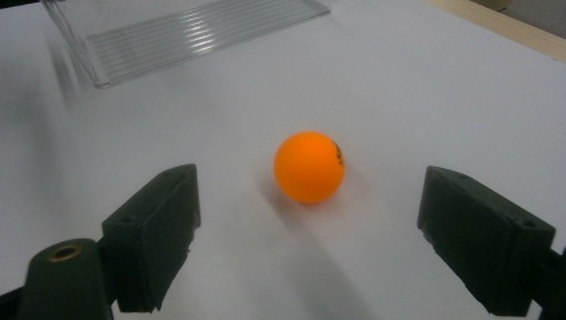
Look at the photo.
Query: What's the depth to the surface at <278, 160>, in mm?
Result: 161mm
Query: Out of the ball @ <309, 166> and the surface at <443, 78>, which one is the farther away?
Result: The surface at <443, 78>
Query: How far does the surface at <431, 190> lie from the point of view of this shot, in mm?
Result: 88mm
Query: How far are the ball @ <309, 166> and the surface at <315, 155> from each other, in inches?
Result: 0.3in
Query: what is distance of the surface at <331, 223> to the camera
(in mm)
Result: 170mm
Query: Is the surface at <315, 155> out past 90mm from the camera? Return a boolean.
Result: True
